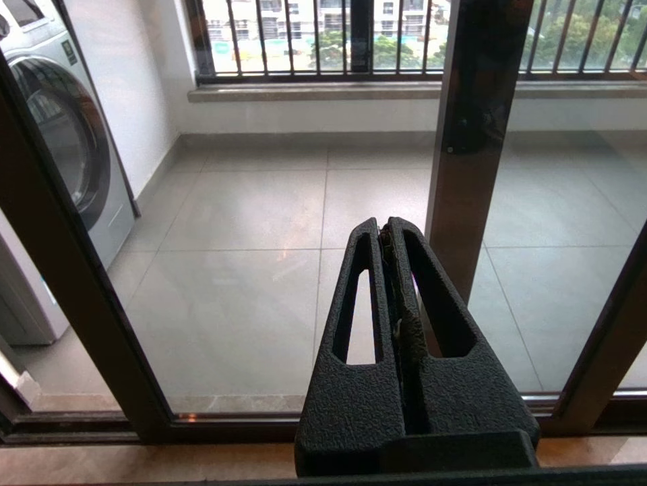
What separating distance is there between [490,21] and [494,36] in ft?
0.050

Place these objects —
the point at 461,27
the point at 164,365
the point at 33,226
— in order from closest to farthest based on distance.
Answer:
the point at 461,27, the point at 33,226, the point at 164,365

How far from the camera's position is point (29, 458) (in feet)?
3.319

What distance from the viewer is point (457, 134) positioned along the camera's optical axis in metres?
0.511

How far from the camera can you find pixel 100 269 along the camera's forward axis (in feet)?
2.273

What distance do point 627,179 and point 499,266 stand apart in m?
0.204

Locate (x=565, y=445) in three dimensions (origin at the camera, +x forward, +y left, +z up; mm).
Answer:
(891, -520, -433)

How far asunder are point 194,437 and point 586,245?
0.889 metres

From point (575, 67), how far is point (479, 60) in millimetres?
101

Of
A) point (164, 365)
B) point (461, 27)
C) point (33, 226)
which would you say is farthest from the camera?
point (164, 365)

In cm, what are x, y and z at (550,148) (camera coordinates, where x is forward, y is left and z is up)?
(50.0, -27.1, 11.3)

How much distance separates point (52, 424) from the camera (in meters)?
1.096

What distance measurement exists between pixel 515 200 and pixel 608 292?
0.727 ft

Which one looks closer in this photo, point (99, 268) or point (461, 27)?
point (461, 27)

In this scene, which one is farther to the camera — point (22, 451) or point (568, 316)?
point (22, 451)

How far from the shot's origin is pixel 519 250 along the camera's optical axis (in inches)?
23.81

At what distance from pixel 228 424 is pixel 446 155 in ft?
2.503

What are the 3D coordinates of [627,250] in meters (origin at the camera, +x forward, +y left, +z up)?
(0.560, -0.413, -0.010)

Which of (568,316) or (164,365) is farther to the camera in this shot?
(164,365)

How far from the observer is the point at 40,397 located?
1181mm

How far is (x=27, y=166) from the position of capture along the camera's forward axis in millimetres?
572

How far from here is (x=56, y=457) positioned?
101.1 centimetres

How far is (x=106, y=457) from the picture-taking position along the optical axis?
100.4cm
